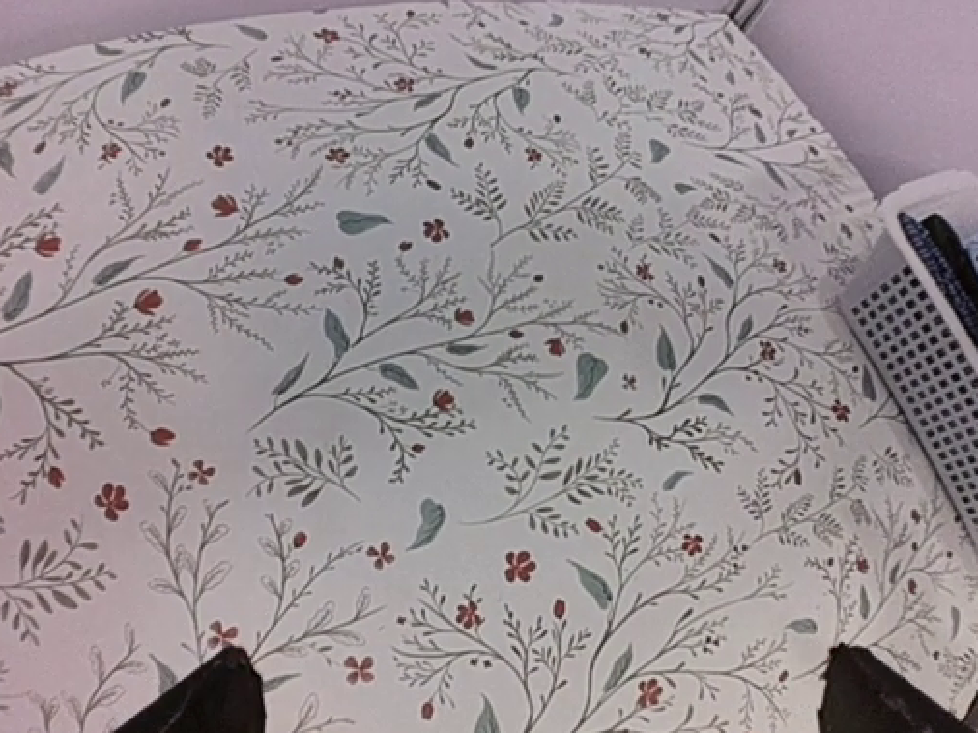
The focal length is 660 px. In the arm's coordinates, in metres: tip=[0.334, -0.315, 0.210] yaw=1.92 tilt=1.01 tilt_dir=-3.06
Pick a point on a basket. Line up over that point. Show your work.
Basket: pixel (953, 416)
Where the gripper would land: (364, 689)
Error right in the picture: about 0.390 m
Error up in the picture: about 0.168 m
Picture right, in the arm's axes = (cos(yaw), sin(yaw)) = (cos(1.92), sin(1.92)) = (-0.342, 0.940)
Picture up, in the arm's axes = (-sin(yaw), cos(yaw)) = (-0.940, -0.342)
Move = error right * picture right + error up * picture up = 0.390 * (-0.342, 0.940) + 0.168 * (-0.940, -0.342) = (-0.291, 0.309) m
Target = tip + move = (0.334, -0.315) + (-0.291, 0.309) = (0.043, -0.006) m
Distance to move = sqrt((-0.291)^2 + 0.309^2) = 0.424 m
Lined up already (within 0.02 m)? 0.424 >= 0.02, so no
